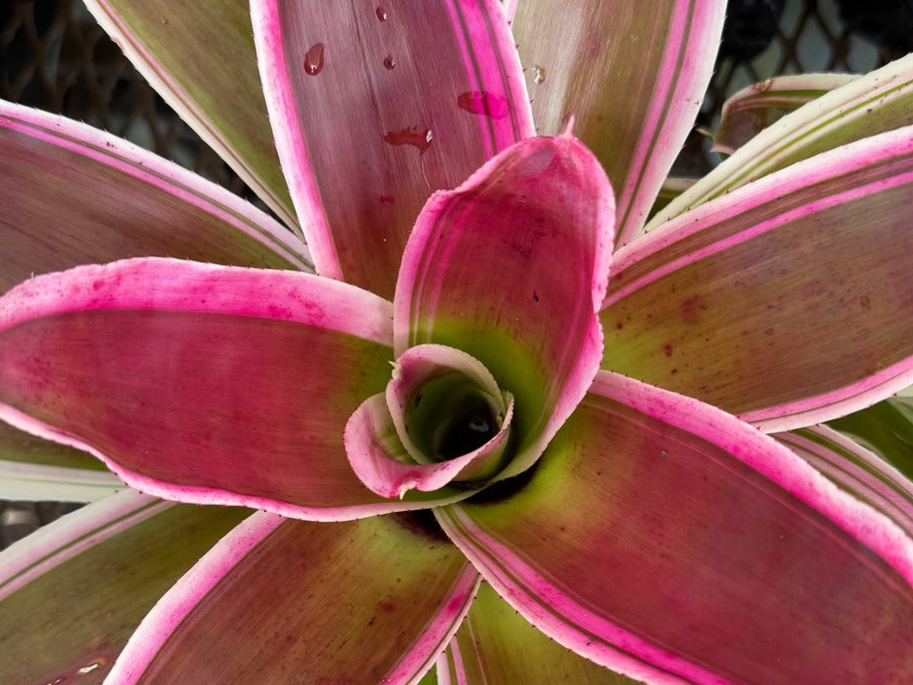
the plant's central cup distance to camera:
35.3 cm
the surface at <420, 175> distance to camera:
34.5 cm
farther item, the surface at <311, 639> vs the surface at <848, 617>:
The surface at <311, 639>
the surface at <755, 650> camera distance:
27.8 cm
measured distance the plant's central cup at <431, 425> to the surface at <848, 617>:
12.3 cm
